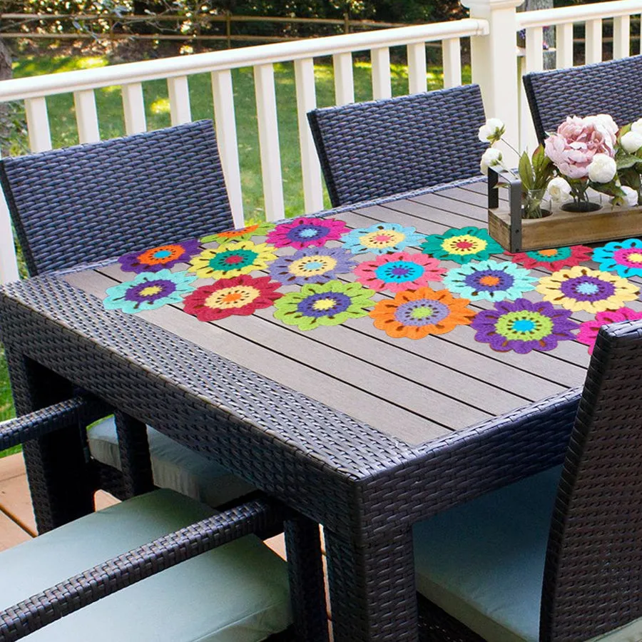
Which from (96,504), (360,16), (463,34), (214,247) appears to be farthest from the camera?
(360,16)

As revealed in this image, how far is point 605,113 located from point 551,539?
7.00 ft

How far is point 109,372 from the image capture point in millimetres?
1896

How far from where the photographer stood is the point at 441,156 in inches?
120

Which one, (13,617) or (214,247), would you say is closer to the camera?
(13,617)

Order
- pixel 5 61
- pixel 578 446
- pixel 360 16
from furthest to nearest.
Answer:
pixel 360 16 → pixel 5 61 → pixel 578 446

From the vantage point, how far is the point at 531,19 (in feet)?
12.8

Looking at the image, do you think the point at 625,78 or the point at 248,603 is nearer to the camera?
the point at 248,603

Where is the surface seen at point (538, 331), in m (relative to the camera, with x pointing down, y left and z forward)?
(0.02, -0.39, 1.83)

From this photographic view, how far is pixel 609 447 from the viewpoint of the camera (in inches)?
55.2

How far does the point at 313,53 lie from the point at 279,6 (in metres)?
11.4

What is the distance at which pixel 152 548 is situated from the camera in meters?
1.51

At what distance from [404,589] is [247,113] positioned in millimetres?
10362

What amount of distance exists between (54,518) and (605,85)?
2.16 meters

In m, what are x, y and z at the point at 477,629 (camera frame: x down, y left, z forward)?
(0.49, -0.25, 1.64)

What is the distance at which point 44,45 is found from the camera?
1373 cm

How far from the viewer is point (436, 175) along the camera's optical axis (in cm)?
306

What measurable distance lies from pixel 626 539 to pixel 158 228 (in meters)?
1.53

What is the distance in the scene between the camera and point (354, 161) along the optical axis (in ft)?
9.61

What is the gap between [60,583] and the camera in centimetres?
147

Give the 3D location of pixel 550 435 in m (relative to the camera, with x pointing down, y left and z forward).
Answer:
(0.18, -0.35, 1.58)

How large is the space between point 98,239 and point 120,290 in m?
0.41

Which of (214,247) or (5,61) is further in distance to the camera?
(5,61)
